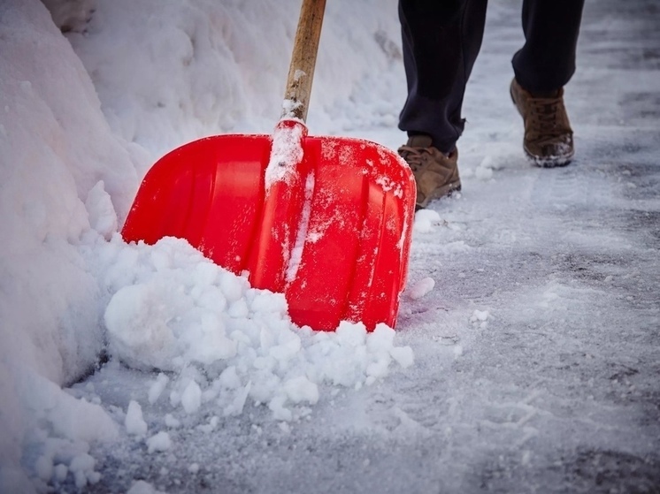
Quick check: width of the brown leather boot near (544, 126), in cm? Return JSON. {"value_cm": 10.3}
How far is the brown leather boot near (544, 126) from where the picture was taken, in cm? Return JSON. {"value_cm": 203.4}
